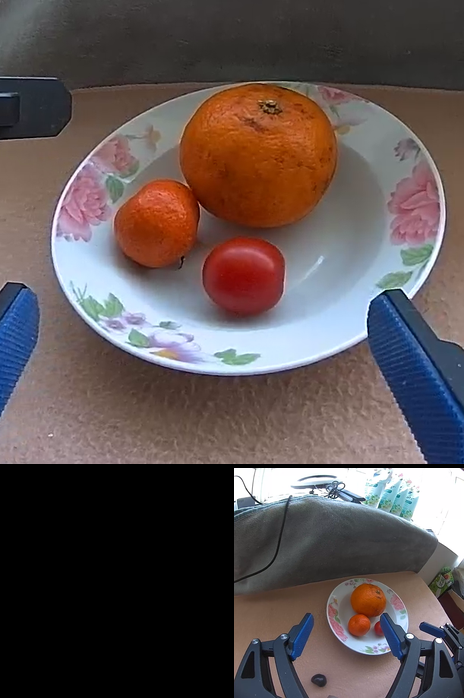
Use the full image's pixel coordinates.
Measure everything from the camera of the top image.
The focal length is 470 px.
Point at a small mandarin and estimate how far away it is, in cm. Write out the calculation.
Position in the image: (156, 222)
Endpoints: (157, 179), (157, 268)
Size in pixels = 268 - 179 = 89 px
Physical size ≈ 4.0 cm
Distance = focal length · physical size / size in pixels = 470 · 4.0 / 89 = 21.1 cm
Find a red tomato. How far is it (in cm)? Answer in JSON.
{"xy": [243, 276], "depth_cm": 17.8}
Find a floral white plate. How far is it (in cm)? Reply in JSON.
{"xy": [413, 209], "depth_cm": 18.7}
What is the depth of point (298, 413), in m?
0.154
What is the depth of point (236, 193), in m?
0.198
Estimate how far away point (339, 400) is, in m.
0.154
